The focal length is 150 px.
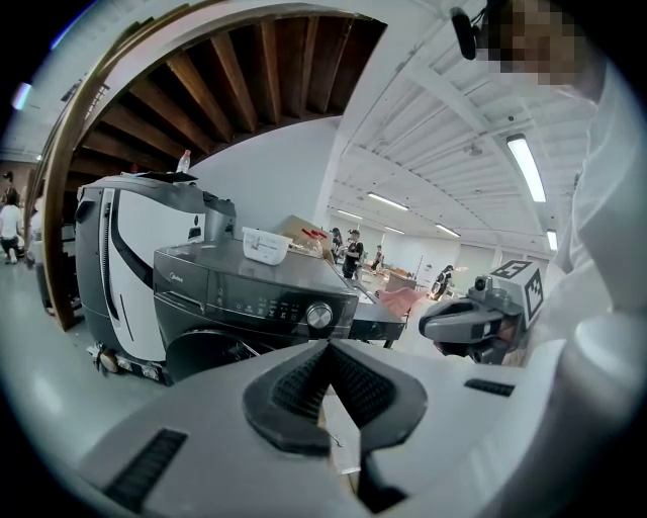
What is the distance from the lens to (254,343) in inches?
12.59

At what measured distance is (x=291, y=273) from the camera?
1.487ft

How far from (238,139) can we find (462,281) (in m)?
6.665

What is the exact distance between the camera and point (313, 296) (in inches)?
14.40

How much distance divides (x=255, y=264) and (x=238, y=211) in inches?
54.80

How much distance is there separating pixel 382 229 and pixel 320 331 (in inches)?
228.89

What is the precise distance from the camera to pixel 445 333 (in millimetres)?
137

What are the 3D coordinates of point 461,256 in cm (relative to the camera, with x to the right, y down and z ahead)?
(498.9, -14.3, 449.4)

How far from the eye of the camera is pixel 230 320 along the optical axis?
331 millimetres

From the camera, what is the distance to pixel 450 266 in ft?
14.965

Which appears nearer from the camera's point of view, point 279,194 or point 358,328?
point 358,328

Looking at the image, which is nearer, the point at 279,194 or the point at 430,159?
the point at 279,194

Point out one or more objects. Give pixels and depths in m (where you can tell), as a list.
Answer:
- detergent drawer (180, 281)
- dial (317, 316): 0.360 m

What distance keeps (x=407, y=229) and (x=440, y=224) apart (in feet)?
4.339

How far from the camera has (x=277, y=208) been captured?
1619 millimetres

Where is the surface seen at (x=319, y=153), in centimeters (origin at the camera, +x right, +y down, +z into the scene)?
(-5.8, -125.7, 157.7)

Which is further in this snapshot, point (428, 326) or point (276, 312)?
point (276, 312)

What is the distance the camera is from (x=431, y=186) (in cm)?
247.0
